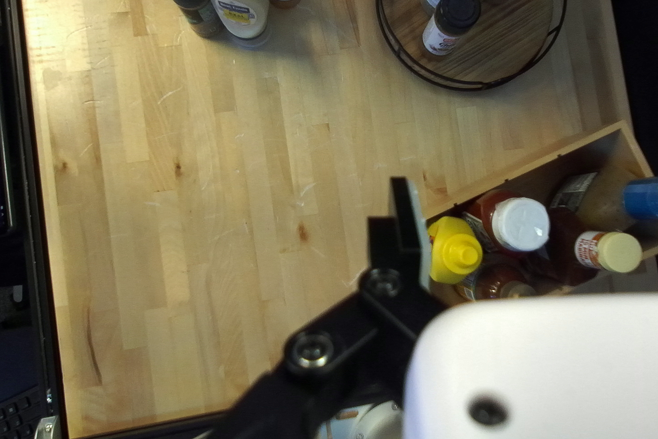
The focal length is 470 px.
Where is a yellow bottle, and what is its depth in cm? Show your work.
Location: (456, 249)
Edges: (453, 217), (457, 282)
Span in the image = √((457 − 453)² + (282 − 217)²) = 65 px
Actual span ≈ 6.7 cm
Distance from the camera = focal length × actual span / span in the image = 470 × 6.7 / 65 = 48.4 cm
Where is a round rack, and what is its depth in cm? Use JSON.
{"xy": [513, 35], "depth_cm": 60.7}
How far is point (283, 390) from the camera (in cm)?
9.6
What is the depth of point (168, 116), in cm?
58.9
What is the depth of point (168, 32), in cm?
59.6
